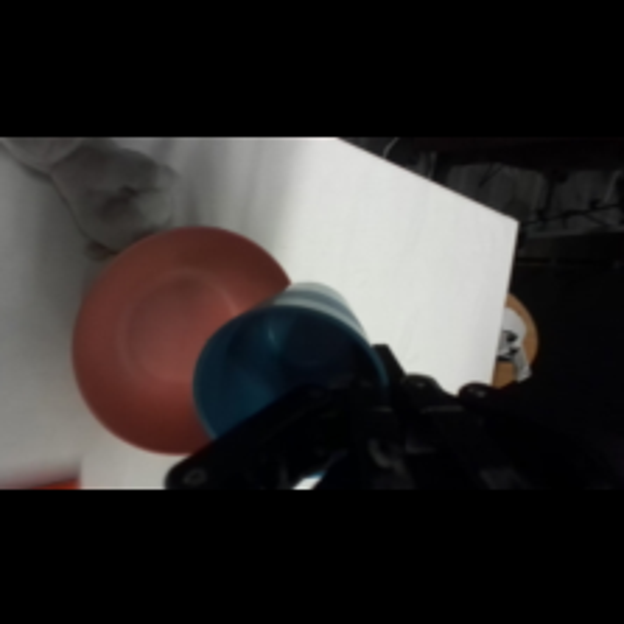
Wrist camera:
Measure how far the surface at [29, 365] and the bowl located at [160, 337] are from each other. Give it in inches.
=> The bowl located at [160, 337] lies at a distance from the surface at [29, 365] of about 4 inches.
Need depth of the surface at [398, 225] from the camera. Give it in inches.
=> The surface at [398, 225] has a depth from the camera of 18 inches.
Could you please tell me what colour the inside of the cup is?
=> Dark blue.
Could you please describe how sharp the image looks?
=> Somewhat blurry and soft.
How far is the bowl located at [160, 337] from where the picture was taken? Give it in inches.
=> The bowl located at [160, 337] appears at a camera distance of 12 inches.
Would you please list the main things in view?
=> A reddish bowl, a blue cup, a grey soft-looking object, a white tabletop and a black gripper are in view.
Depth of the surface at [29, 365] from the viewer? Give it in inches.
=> From the lens, the surface at [29, 365] is about 10 inches away.
